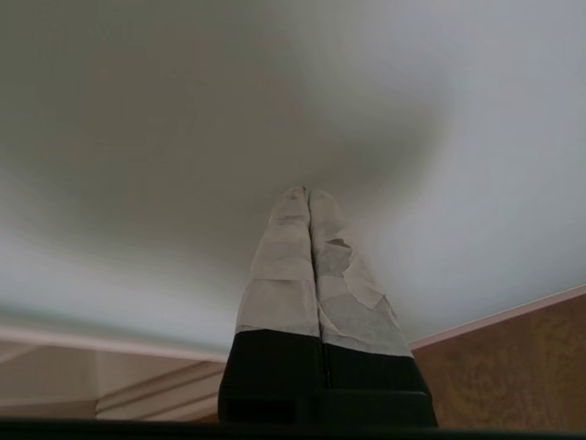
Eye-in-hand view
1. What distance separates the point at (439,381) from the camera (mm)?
Roughly 814 mm.
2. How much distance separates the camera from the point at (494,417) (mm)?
Roughly 775 mm.
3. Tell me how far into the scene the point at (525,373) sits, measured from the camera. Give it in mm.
Roughly 793 mm.
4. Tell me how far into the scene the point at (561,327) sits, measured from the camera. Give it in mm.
Roughly 815 mm.
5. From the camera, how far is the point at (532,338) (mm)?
Roughly 814 mm.
